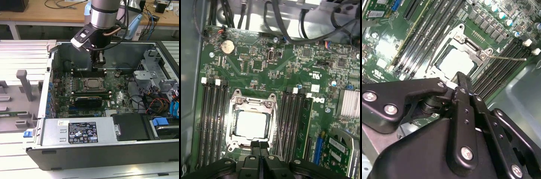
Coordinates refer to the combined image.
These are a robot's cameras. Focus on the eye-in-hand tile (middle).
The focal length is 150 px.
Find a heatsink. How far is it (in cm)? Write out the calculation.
Position in the image: (356, 103)
Opposite edges: (353, 117), (358, 91)
Size in pixels = √((358 − 353)² + (117 − 91)²) = 26 px
Actual size ≈ 4.3 cm
Distance from the camera = focal length × actual size ÷ size in pixels = 150 × 4.3 ÷ 26 = 24.8 cm
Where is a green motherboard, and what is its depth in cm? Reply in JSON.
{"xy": [300, 69], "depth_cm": 24.1}
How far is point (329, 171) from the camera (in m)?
0.10
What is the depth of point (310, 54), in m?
0.24
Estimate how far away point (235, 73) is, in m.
0.24
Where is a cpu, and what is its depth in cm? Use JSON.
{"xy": [251, 124], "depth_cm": 23.8}
